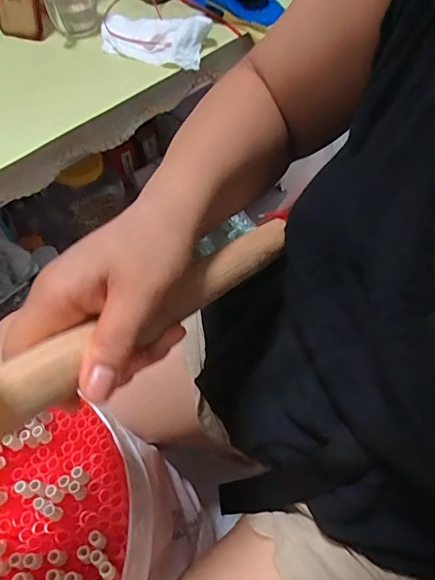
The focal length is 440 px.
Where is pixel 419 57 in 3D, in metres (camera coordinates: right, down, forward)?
(0.106, -0.121, 0.232)

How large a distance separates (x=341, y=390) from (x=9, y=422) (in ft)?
0.66

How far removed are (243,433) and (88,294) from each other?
21.1 cm

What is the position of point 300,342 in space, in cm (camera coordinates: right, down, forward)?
(6.4, 4.0, 34.3)

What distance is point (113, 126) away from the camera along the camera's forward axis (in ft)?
2.04

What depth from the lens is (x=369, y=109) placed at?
0.902 ft

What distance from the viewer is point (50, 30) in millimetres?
709

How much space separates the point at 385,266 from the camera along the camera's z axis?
252 millimetres

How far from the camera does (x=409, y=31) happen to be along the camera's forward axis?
0.24m

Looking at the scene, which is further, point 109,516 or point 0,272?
point 0,272

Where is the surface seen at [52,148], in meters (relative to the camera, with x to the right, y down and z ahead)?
(-0.212, -0.182, 0.568)

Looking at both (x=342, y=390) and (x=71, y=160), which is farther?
(x=71, y=160)

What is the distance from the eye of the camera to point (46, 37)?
2.344ft

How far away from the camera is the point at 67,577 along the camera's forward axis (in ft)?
0.84

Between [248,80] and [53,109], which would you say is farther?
[53,109]

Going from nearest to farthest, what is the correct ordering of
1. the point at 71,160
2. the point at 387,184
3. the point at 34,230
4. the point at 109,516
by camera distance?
the point at 387,184 < the point at 109,516 < the point at 71,160 < the point at 34,230

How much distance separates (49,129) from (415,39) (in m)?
0.80

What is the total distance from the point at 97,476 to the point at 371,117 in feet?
0.97

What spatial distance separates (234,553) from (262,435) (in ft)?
0.40

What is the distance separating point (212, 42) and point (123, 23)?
152 mm

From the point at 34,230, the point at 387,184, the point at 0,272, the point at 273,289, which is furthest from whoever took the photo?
the point at 34,230

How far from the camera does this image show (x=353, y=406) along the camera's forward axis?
0.29 m

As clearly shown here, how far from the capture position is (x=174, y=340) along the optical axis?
0.839 feet
